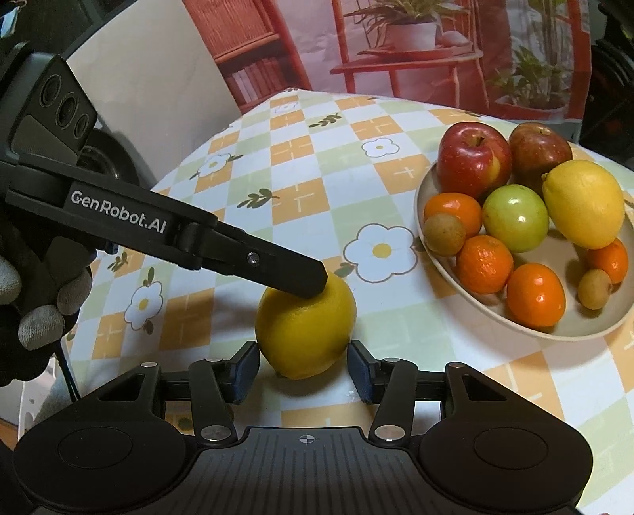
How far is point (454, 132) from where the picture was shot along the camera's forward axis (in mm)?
182

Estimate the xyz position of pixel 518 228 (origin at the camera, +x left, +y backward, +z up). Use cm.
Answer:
(-13.2, -14.5, 3.0)

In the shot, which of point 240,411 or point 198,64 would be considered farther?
point 198,64

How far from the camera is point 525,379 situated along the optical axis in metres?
0.128

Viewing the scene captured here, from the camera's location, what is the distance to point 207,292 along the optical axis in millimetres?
250

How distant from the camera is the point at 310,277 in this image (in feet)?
0.432

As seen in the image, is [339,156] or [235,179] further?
[235,179]

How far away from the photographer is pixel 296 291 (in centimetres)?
13.4

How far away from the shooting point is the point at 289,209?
0.279m

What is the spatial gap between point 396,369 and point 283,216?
8.27 inches

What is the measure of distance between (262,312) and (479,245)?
5.09 inches

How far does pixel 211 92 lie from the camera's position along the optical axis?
3.073 feet

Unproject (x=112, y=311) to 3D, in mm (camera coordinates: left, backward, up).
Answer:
(216, -284, -39)

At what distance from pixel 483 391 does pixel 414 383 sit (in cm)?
2.3

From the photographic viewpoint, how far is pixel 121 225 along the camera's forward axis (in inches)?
3.00

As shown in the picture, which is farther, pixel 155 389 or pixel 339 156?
pixel 339 156

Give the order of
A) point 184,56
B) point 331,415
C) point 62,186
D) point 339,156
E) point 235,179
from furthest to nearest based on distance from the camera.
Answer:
1. point 184,56
2. point 235,179
3. point 339,156
4. point 331,415
5. point 62,186

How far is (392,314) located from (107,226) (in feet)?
0.541

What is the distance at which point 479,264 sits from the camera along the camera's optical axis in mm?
150

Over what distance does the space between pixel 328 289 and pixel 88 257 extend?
121 millimetres

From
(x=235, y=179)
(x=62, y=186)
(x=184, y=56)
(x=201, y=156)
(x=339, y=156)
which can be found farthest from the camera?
(x=184, y=56)

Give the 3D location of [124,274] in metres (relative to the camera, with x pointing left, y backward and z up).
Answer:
(0.218, -0.315, 0.003)
